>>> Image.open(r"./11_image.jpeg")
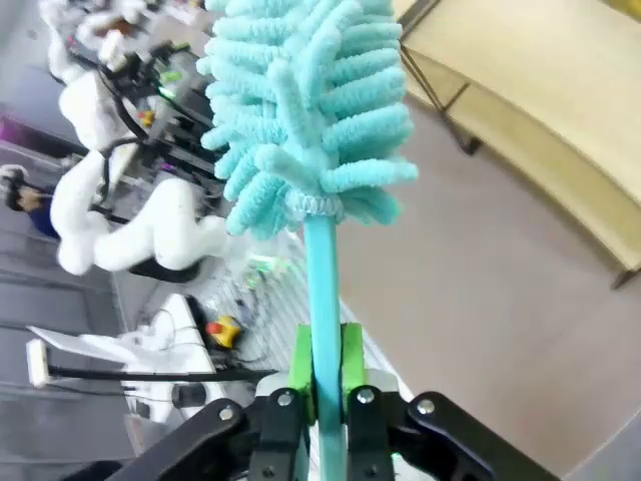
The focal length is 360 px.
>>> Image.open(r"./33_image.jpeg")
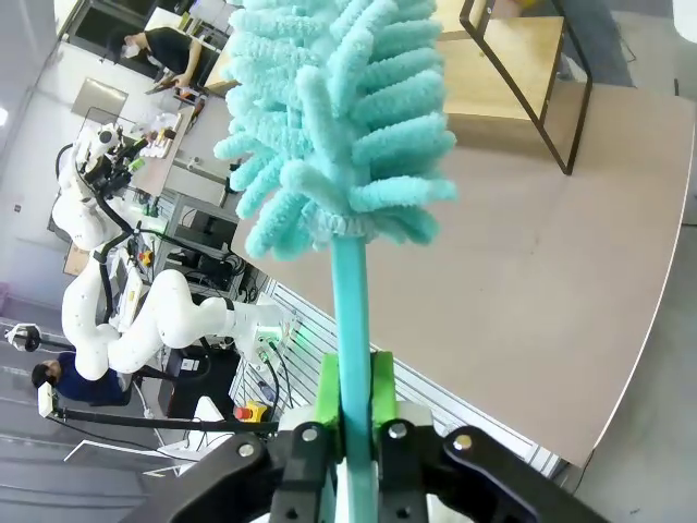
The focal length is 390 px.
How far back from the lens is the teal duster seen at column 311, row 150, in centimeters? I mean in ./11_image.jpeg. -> 11.2 cm
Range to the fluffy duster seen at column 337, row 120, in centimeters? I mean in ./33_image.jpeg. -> 10.5 cm
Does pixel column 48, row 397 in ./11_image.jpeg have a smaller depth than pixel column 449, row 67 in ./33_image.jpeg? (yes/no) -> no
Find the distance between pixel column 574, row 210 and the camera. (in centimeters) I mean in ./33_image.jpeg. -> 54.7 cm
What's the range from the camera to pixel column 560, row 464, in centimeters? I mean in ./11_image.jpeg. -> 45.2 cm
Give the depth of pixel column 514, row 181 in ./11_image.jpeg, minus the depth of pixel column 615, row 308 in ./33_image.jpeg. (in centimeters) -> 14.4 cm
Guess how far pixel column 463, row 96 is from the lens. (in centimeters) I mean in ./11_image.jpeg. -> 54.5 cm
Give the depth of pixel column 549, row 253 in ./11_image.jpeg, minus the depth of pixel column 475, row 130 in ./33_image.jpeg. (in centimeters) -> -15.5 cm
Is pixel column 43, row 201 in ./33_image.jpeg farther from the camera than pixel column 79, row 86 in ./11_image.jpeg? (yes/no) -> yes
